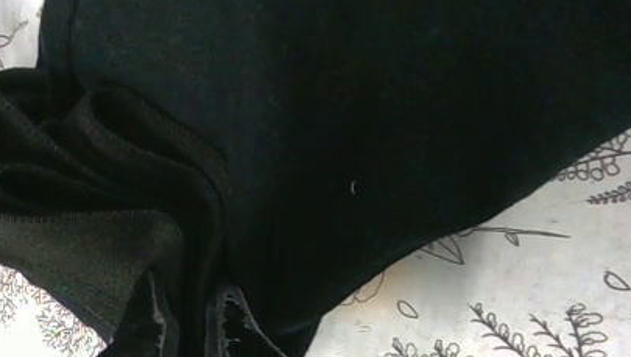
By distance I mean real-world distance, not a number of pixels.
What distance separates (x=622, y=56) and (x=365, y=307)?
0.219 feet

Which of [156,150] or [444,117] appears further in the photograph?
[156,150]

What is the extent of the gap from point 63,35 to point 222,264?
0.066m

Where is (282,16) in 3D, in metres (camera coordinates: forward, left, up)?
(0.128, 0.006, 0.030)

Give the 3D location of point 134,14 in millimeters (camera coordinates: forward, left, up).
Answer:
(144, 39, 36)

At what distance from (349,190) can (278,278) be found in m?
0.024

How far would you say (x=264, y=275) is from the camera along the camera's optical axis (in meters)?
0.138

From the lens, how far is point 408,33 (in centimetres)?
12.2

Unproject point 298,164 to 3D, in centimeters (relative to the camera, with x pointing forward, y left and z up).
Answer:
(13.2, 0.4, 0.3)

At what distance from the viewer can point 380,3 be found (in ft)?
0.400

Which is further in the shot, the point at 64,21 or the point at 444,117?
the point at 64,21

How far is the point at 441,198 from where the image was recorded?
0.127m

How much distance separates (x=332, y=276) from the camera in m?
0.137

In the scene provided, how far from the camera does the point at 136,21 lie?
0.144m

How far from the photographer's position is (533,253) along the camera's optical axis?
127 millimetres

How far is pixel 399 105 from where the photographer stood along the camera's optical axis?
12.5 centimetres

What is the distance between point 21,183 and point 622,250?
0.384ft

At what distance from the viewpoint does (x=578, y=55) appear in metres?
0.112

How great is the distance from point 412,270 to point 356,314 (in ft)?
0.055

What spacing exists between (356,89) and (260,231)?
0.112 feet
